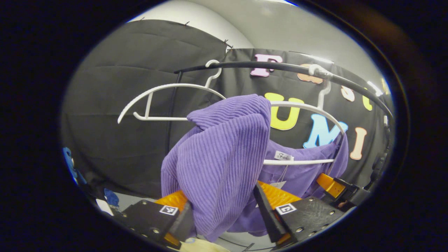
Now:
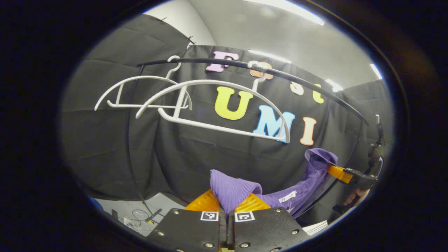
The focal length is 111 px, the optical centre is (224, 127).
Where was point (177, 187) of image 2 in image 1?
hidden
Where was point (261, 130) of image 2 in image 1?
[312, 142]
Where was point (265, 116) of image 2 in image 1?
[317, 127]
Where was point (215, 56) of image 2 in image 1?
[258, 59]
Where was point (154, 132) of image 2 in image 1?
hidden
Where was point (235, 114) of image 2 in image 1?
[285, 123]
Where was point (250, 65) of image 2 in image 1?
[311, 70]
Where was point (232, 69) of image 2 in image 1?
[278, 73]
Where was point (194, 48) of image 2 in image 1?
[233, 52]
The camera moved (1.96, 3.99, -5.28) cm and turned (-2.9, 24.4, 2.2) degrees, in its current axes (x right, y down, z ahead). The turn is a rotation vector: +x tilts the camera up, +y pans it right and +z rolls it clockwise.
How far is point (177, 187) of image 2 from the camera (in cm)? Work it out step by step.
Match in image 1: hidden, so can't triangulate
Depth ≈ 88.3 cm
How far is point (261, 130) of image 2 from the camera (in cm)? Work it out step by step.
Match in image 1: (312, 142)
Lens distortion: too large to triangulate
Depth ≈ 89.7 cm
